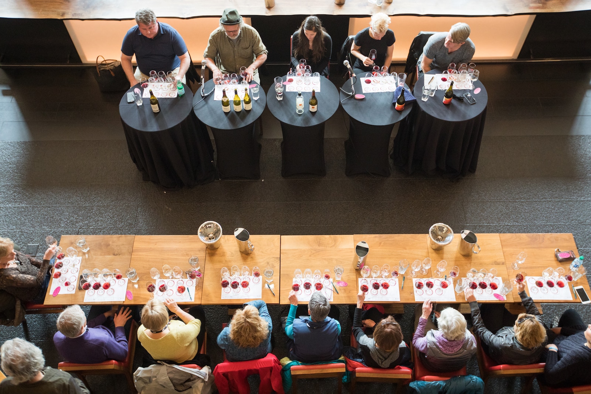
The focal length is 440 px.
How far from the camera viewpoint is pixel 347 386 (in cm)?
371

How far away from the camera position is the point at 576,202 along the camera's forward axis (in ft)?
15.7

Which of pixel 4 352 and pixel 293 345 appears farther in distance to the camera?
pixel 293 345

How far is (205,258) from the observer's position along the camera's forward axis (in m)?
3.73

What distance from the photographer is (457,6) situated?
5.60 metres

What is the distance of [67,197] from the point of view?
489cm

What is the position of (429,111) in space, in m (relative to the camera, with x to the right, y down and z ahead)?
(1.35, -0.86, 4.41)

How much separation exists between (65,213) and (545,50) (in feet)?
21.2

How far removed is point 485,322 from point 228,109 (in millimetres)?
3075

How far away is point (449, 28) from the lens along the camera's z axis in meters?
5.96

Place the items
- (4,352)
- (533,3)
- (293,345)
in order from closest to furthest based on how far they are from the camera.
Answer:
(4,352) → (293,345) → (533,3)

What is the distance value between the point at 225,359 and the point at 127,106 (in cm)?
271

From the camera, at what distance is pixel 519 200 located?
190 inches

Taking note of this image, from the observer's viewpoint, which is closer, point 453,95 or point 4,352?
point 4,352

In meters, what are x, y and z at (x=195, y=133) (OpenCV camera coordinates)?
(-1.05, -0.67, 4.59)

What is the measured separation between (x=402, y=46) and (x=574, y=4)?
2159 mm

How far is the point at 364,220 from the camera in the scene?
15.5 feet

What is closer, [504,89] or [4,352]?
[4,352]

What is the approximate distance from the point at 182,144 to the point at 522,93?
441 cm

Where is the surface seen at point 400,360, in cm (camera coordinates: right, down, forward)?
(79, 123, 329)

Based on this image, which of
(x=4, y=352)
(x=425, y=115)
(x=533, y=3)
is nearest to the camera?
(x=4, y=352)

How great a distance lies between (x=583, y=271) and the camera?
3.56 metres

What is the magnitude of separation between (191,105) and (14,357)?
268 centimetres
